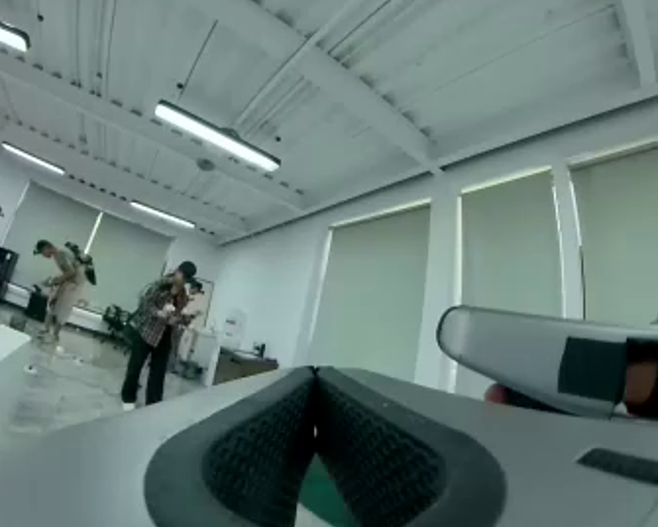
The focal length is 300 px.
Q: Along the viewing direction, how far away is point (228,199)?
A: 4378 millimetres from the camera.
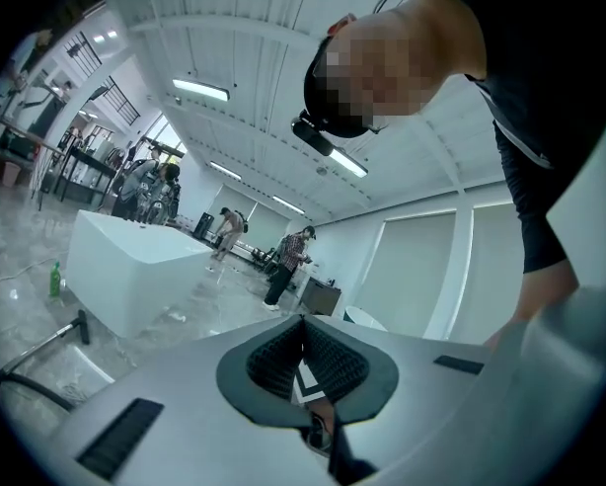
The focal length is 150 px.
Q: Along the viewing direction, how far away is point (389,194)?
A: 2652 millimetres from the camera.
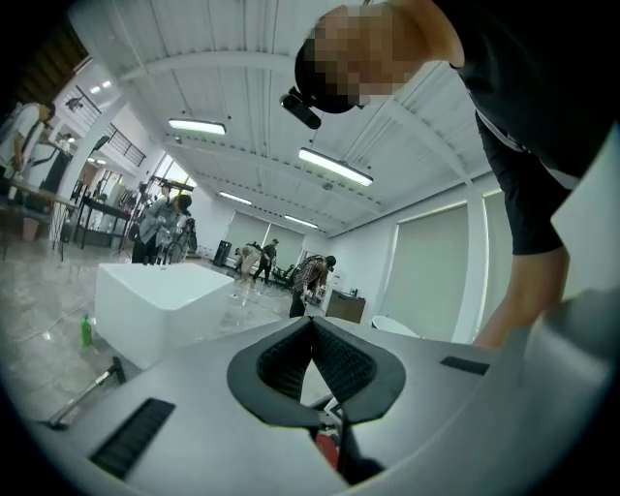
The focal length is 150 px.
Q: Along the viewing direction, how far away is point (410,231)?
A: 2508 millimetres from the camera.
